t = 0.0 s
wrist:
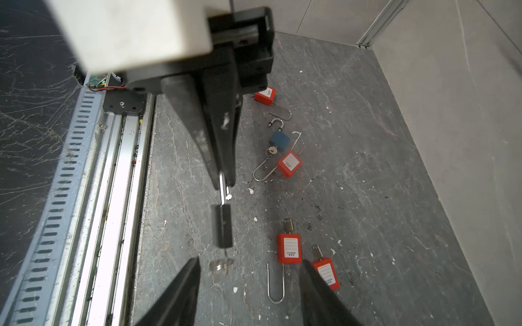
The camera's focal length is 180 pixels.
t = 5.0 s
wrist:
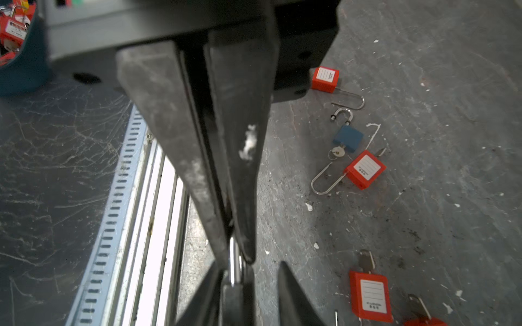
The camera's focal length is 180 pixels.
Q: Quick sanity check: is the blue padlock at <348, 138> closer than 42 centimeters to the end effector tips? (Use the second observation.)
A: yes
